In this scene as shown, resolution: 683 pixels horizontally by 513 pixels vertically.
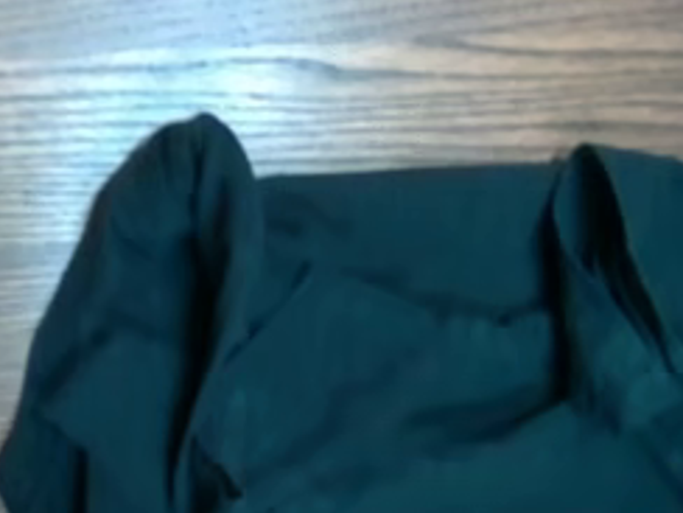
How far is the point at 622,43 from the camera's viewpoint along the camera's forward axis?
17.15 inches

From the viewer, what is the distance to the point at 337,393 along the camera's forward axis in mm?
382

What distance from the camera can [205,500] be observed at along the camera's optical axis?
35.4 cm

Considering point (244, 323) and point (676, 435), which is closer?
point (244, 323)

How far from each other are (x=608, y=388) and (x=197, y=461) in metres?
0.187

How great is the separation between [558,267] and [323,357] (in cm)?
11.2

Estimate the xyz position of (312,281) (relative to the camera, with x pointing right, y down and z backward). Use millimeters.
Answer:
(-13, 11, -381)

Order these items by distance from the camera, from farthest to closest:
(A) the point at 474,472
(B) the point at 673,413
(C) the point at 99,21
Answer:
(B) the point at 673,413 → (A) the point at 474,472 → (C) the point at 99,21

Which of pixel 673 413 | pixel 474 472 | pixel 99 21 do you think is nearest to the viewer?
pixel 99 21

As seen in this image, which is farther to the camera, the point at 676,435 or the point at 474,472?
the point at 676,435

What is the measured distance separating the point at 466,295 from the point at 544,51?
0.360 ft

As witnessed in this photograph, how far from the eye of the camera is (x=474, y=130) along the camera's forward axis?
1.354 ft

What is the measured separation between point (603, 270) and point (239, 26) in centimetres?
18.8

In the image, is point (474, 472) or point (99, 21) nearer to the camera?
point (99, 21)

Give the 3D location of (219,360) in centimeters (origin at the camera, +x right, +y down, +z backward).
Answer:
(-4.7, 4.0, -34.9)

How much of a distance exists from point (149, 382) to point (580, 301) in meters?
0.189

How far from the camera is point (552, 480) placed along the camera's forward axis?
1.370ft

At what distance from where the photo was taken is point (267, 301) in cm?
37.9

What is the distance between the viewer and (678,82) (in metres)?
0.445

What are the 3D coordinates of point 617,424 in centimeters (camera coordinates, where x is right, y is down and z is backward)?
(11.9, 7.5, -42.8)

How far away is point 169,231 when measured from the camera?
0.358 metres

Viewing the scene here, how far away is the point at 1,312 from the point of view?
345 mm

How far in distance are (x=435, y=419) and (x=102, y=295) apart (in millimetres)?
151
